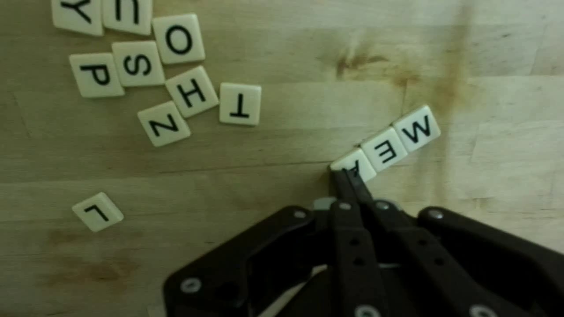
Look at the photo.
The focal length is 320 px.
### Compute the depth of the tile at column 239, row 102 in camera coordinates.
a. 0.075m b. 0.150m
b

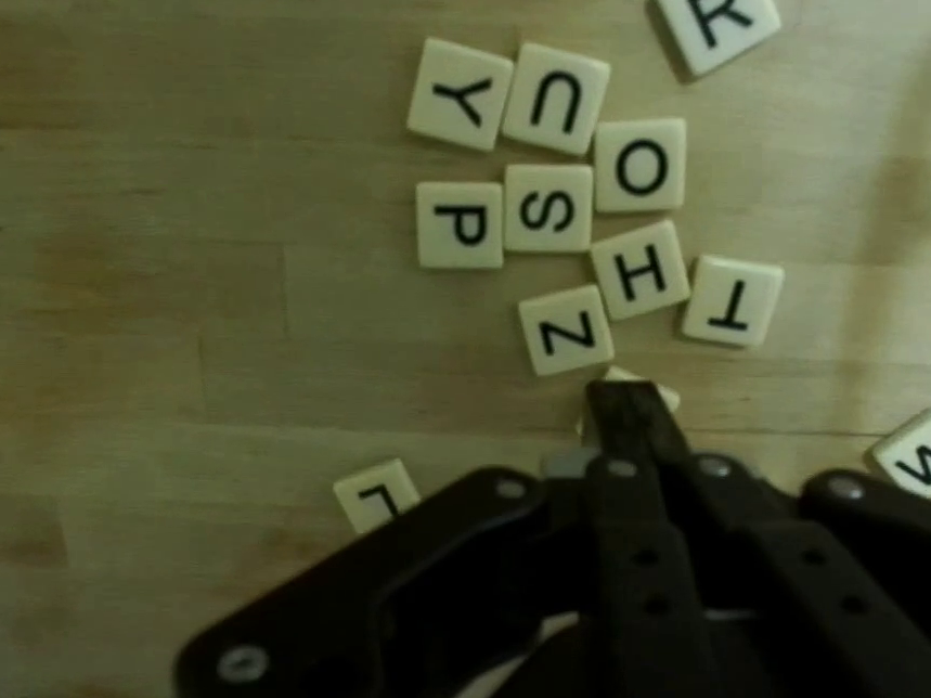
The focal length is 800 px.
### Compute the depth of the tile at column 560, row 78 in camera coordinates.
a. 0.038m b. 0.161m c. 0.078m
b

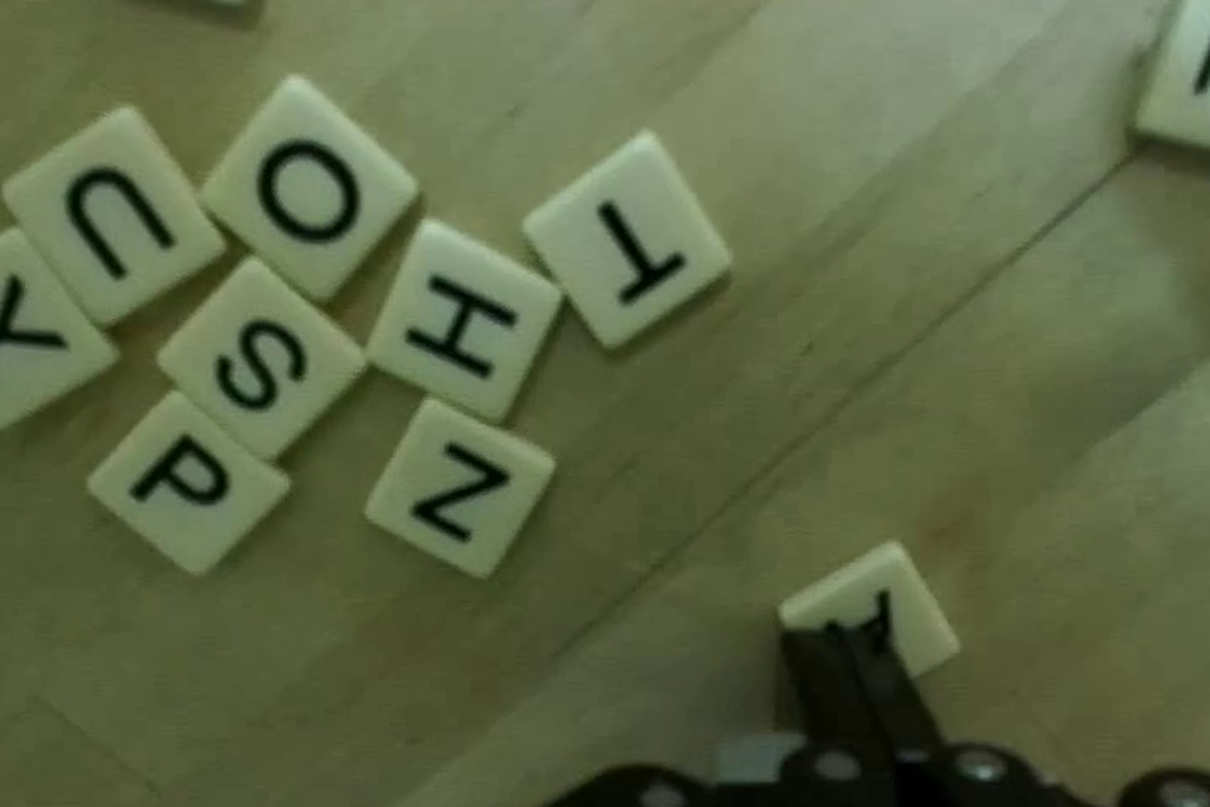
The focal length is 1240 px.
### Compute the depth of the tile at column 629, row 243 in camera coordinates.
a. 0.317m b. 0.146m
b

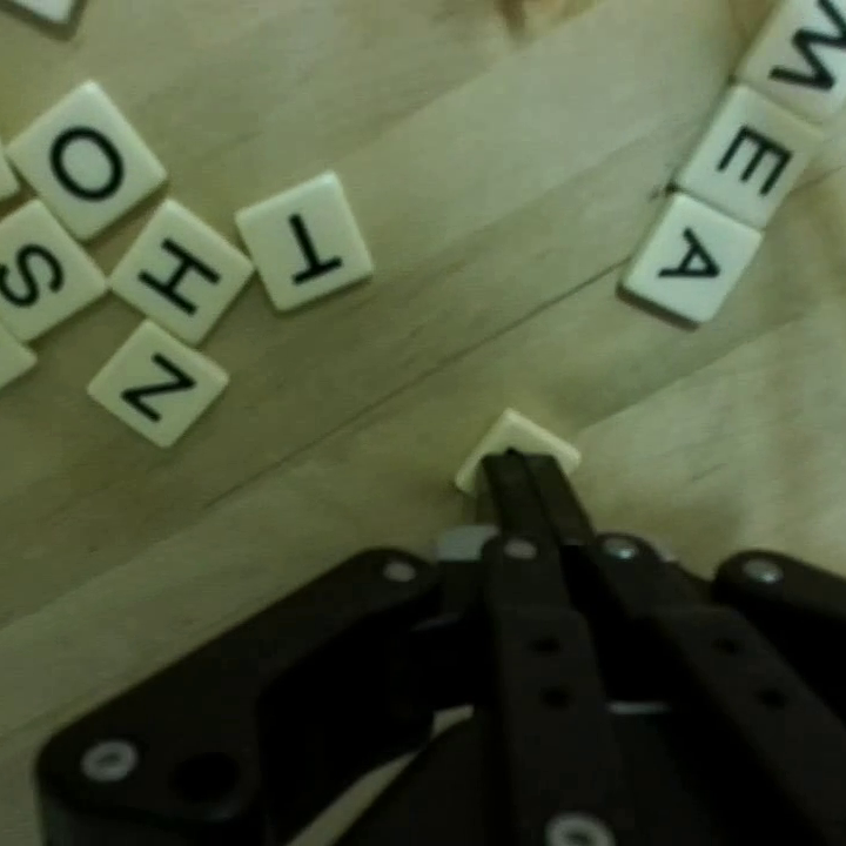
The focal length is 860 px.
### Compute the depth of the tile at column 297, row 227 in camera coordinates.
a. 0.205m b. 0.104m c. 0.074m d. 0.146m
d

